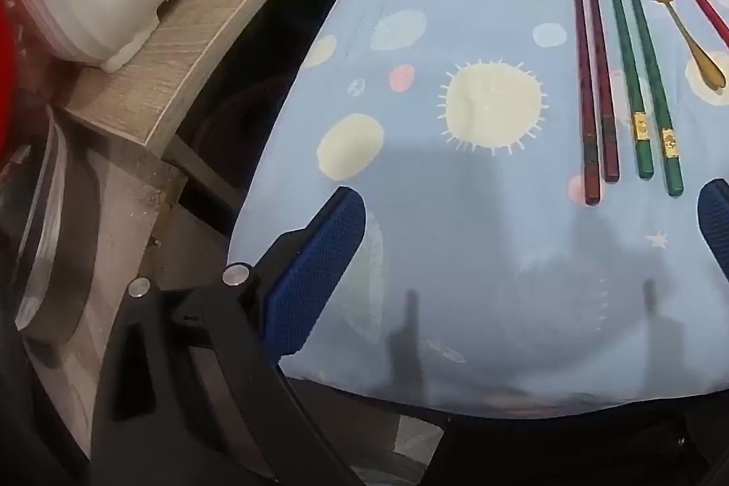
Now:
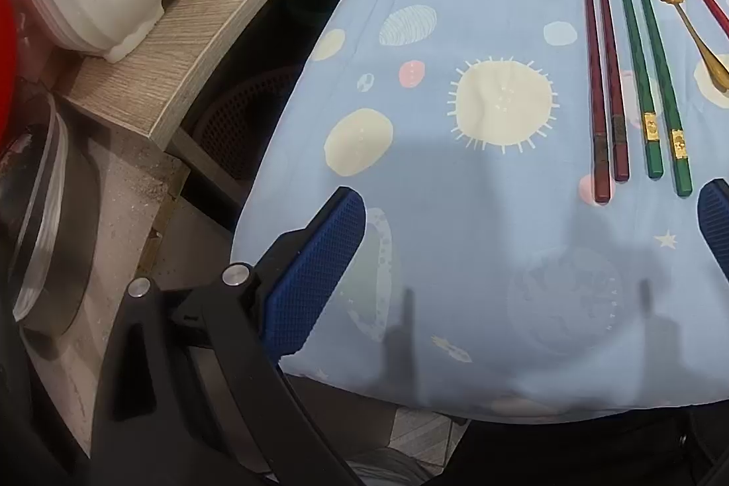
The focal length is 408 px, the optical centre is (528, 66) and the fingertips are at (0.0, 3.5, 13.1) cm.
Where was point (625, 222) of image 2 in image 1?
[616, 223]
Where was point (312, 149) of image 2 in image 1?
[305, 154]
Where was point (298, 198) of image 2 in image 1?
[292, 202]
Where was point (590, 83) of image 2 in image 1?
[580, 83]
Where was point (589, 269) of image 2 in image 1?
[578, 270]
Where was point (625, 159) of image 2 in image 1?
[615, 160]
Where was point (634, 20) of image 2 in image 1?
[624, 19]
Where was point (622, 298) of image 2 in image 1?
[614, 299]
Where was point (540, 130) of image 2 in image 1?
[530, 132]
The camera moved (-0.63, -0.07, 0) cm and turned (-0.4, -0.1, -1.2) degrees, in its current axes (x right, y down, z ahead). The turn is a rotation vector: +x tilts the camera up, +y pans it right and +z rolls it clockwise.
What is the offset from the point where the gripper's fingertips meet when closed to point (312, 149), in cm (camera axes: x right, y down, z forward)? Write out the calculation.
In image 1: (305, 154)
Lens distortion: too large to triangulate
Estimated depth ~ 23.3 cm
Right of the camera ~ -13.9 cm
Down from the camera ~ 5.3 cm
Offset = (right, down, depth) - fingertips = (-13.9, 5.3, 23.3) - (0.0, 3.5, 13.1) = (-13.9, 1.8, 10.2) cm
If I closed now, would that point be between the fingertips? no
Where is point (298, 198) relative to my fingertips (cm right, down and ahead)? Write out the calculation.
In image 1: (292, 202)
Lens distortion: too large to triangulate
Estimated depth ~ 21.0 cm
Right of the camera ~ -14.0 cm
Down from the camera ~ 8.0 cm
Offset = (right, down, depth) - fingertips = (-14.0, 8.0, 21.0) - (0.0, 3.5, 13.1) = (-14.0, 4.5, 7.9) cm
If I closed now, would that point be between the fingertips? no
